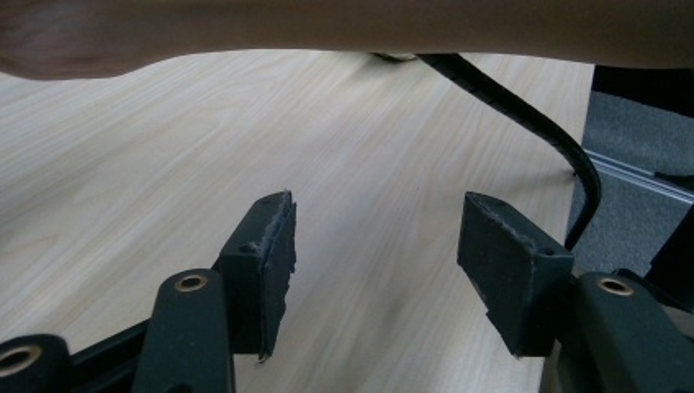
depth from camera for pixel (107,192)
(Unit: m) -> 0.206 m
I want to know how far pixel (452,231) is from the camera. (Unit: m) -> 0.201 m
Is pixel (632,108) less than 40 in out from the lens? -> Nope
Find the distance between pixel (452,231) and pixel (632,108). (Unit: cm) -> 161.8 cm
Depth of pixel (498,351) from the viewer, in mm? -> 160 mm
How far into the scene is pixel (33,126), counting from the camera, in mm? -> 238 mm
